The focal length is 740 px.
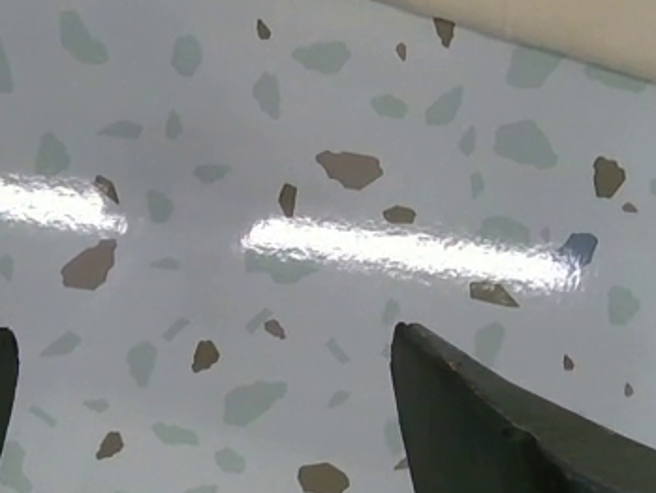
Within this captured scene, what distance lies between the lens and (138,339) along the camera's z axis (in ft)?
0.794

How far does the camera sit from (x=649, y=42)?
228mm

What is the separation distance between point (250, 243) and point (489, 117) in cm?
8.4

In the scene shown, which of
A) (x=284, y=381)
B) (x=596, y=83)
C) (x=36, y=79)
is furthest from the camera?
(x=284, y=381)

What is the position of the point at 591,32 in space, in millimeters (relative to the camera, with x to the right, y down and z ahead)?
(78, -64, 224)

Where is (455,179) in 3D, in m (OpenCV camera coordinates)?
(0.040, -0.021, 0.237)

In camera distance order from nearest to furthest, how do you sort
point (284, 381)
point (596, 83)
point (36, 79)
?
point (36, 79), point (596, 83), point (284, 381)

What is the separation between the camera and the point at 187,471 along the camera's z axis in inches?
10.24

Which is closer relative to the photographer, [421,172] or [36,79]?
[36,79]

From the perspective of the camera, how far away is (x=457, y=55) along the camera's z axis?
0.224 m

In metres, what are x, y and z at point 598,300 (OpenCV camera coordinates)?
(0.089, 0.018, 0.256)

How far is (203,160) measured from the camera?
0.225 metres

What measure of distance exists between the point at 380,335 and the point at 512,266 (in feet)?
0.160

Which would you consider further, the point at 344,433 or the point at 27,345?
the point at 344,433

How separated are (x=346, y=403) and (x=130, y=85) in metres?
0.129

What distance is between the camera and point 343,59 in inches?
8.67

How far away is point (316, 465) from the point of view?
10.44 inches

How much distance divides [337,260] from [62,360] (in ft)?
0.323

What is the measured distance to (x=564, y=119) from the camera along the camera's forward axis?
235mm

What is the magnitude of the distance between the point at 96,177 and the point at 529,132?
5.34 inches

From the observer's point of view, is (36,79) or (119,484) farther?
(119,484)

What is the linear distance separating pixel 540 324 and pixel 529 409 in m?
0.160

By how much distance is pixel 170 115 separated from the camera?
0.720ft
